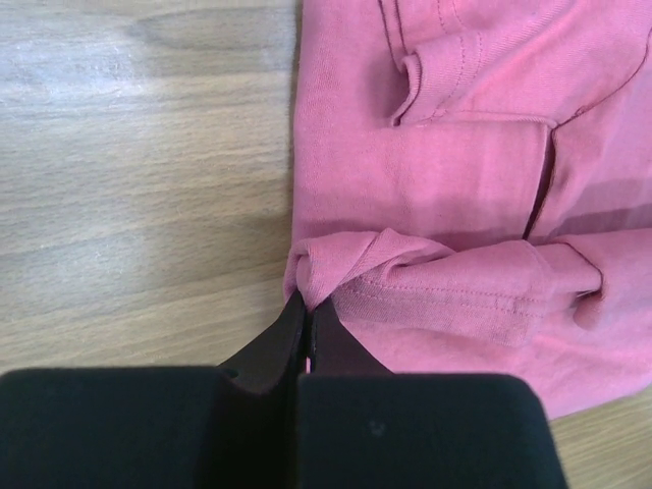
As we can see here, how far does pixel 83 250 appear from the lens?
151 millimetres

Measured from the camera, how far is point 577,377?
243mm

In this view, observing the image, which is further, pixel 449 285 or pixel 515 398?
pixel 449 285

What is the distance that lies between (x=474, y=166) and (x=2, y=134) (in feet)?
0.60

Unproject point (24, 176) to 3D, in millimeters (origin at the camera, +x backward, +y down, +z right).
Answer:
(-136, -25, -105)

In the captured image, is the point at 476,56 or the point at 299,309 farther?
the point at 476,56

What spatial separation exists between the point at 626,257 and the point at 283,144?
0.18 meters

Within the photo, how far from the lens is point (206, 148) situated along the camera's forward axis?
0.491 ft

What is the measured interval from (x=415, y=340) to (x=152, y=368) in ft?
0.59

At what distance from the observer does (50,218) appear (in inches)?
5.64

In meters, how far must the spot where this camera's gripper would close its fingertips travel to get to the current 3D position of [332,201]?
0.04

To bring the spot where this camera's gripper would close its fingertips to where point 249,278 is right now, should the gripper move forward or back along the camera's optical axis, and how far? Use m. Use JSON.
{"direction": "forward", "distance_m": 0.026}

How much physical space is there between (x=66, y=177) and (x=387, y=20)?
0.13 m

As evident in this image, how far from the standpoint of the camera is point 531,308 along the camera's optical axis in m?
0.18

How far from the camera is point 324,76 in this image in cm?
15.0

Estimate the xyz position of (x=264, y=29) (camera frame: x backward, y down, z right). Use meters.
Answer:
(-0.140, -0.078, -0.023)

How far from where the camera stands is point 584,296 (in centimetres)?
20.9

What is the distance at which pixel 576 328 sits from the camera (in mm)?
223

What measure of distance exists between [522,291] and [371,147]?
3.67 inches

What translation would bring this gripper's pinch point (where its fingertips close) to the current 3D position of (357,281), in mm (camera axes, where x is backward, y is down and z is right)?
(-10, -4, 17)

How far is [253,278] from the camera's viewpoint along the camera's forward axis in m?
0.18

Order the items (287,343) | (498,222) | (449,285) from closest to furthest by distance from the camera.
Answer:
1. (287,343)
2. (449,285)
3. (498,222)

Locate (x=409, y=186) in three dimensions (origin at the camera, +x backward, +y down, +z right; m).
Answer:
(-0.180, -0.029, 0.036)

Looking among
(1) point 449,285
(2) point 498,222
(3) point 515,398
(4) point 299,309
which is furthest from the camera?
(2) point 498,222

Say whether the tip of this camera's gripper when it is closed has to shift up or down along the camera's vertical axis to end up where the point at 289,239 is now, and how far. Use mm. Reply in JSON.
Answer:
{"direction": "up", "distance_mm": 21}

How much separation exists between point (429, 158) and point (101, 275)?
0.478ft

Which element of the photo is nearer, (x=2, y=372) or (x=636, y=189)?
(x=2, y=372)
